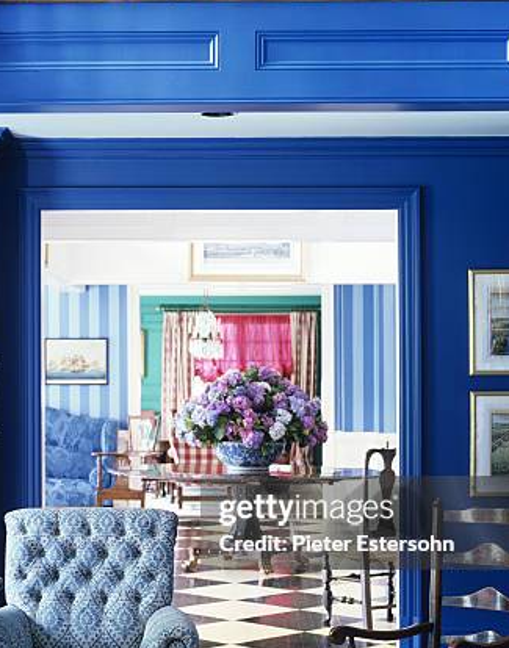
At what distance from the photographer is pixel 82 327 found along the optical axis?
53.6 feet

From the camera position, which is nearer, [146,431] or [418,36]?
[418,36]

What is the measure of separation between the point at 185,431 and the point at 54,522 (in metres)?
3.70

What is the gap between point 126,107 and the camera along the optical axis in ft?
20.3

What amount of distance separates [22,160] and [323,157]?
1.61 m

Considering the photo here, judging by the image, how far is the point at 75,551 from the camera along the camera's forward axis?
5373 millimetres

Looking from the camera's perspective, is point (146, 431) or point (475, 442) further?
point (146, 431)

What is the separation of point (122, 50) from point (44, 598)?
2.43m

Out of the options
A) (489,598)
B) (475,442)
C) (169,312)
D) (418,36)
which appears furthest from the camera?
(169,312)

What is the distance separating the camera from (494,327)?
7.30 metres

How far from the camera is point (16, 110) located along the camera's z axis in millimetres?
6210

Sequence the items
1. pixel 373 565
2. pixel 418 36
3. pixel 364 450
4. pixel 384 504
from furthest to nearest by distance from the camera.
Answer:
pixel 364 450
pixel 373 565
pixel 384 504
pixel 418 36

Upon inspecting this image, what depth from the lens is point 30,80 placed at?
19.9 feet

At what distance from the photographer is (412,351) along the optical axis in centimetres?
732

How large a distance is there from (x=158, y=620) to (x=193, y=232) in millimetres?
4909

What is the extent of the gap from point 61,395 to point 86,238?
659 centimetres

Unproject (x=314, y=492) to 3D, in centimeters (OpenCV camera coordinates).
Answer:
(57, 162, 1305)

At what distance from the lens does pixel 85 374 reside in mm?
16268

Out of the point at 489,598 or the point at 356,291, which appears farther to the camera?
the point at 356,291

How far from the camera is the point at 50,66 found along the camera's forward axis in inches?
239

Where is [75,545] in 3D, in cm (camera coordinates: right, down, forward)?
(-71, 88, 537)

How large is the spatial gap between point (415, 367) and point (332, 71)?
73.8 inches

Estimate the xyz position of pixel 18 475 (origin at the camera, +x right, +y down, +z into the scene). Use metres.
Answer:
(-1.27, 0.81, 7.24)
